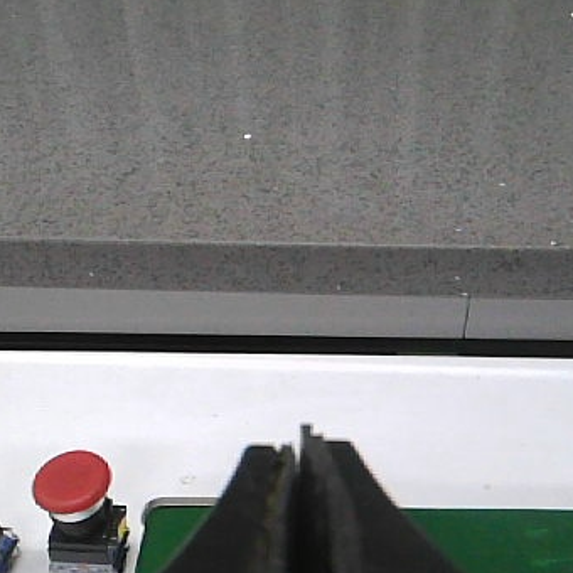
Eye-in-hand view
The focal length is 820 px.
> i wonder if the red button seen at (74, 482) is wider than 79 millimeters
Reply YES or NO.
NO
